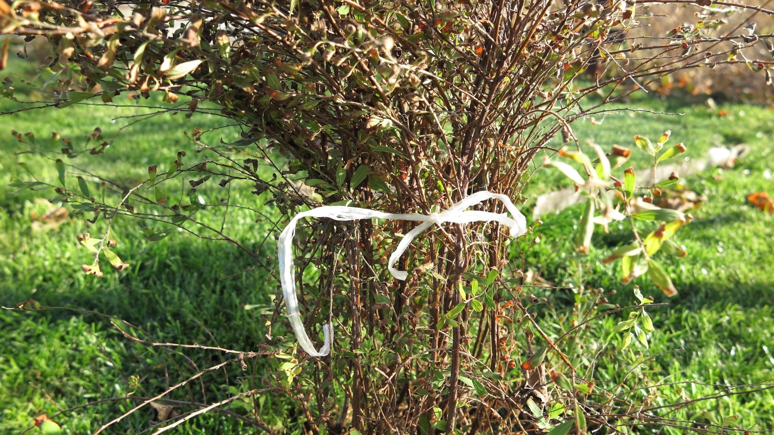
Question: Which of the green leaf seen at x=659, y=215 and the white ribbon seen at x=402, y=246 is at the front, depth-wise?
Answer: green leaf

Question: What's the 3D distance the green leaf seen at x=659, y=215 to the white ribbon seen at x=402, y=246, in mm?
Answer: 267

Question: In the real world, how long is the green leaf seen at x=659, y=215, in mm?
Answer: 40

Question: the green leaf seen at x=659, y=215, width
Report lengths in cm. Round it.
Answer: 1

